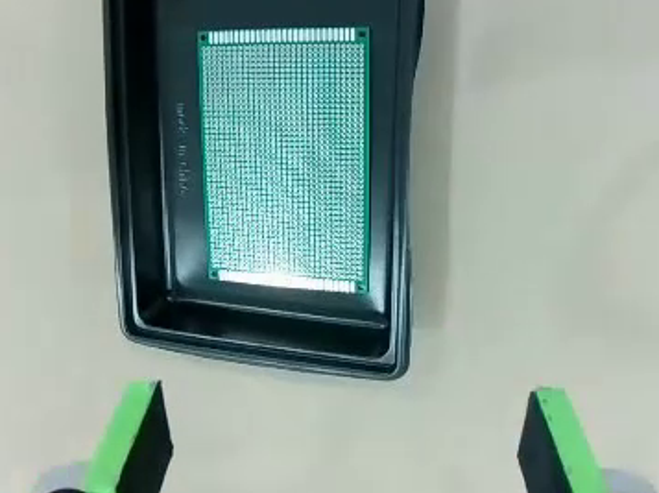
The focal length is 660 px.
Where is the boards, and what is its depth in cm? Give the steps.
Location: (285, 157)
Edges: (283, 28), (287, 286)
Apparent size = sqrt((287 - 283)^2 + (286 - 28)^2) = 258 px
Actual size: about 11.9 cm
Depth = focal length * actual size / apparent size = 660 * 11.9 / 258 = 30.4 cm
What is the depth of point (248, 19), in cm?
28.3
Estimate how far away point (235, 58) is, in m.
0.289
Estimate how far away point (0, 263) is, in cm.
36.1
